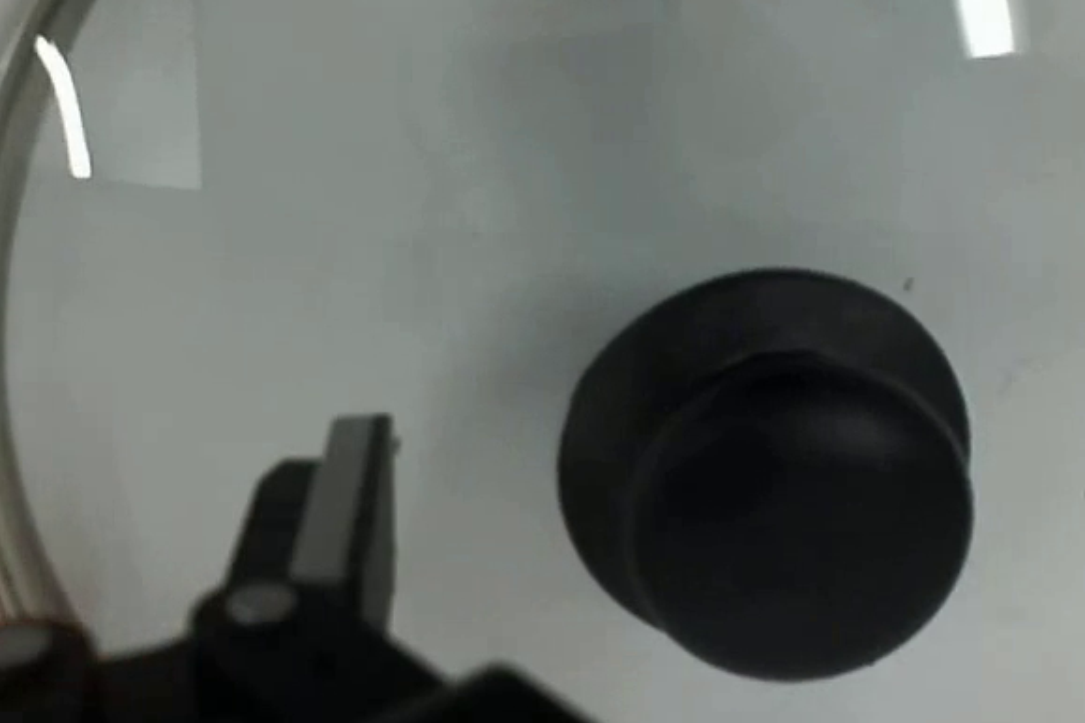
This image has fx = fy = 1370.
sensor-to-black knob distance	197 millimetres.
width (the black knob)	61 millimetres.
